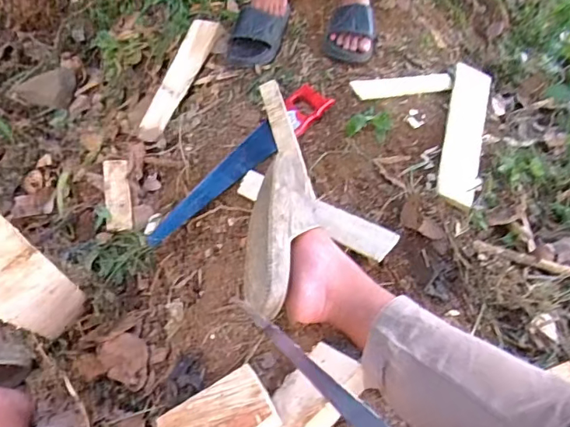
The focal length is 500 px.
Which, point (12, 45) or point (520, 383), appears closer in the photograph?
point (520, 383)

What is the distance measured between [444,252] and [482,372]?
29.7 centimetres

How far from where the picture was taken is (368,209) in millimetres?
891

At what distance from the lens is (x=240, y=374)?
68.2cm

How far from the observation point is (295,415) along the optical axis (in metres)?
0.64

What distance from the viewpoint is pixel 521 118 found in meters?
1.27

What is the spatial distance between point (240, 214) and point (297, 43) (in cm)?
53.7

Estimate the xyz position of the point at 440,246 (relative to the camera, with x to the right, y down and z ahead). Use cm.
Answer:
(27.3, 5.8, 85.9)

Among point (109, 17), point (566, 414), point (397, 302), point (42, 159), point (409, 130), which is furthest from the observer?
point (109, 17)

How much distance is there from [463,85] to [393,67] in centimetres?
18.0

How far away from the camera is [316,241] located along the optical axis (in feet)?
2.46

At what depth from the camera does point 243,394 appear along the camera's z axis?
2.113 ft

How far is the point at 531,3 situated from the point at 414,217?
1674mm

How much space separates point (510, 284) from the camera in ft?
2.69

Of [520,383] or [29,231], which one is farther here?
[29,231]

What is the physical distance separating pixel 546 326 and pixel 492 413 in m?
0.31

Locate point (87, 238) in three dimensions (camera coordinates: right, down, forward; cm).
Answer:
(-41.6, 5.3, 108.5)

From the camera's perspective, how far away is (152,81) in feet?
4.51

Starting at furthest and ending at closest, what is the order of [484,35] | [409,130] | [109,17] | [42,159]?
[484,35]
[109,17]
[42,159]
[409,130]

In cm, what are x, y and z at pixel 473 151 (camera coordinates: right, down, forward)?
(38.4, -12.8, 99.3)

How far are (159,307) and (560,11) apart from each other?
1.89 meters

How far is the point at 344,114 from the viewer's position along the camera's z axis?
1057 millimetres
